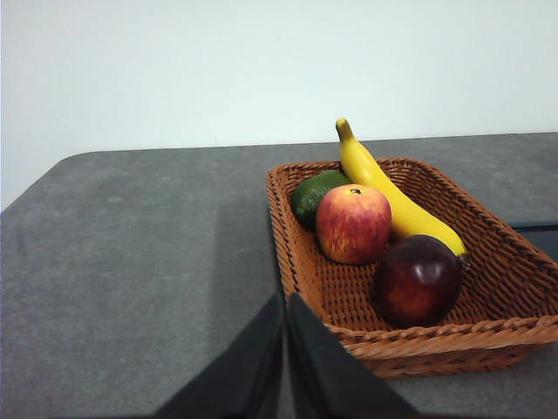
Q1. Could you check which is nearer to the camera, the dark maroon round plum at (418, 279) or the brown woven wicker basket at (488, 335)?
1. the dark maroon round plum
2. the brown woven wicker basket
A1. 2

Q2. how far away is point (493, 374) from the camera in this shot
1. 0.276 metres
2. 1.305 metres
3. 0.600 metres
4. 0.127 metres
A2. 1

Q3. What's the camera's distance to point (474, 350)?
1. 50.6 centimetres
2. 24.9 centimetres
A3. 2

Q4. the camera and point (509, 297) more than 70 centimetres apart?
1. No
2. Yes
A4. 1

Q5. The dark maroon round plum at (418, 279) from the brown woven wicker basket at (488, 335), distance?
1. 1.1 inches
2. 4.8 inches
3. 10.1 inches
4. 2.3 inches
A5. 4

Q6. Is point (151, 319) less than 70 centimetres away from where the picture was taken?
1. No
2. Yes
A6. 2

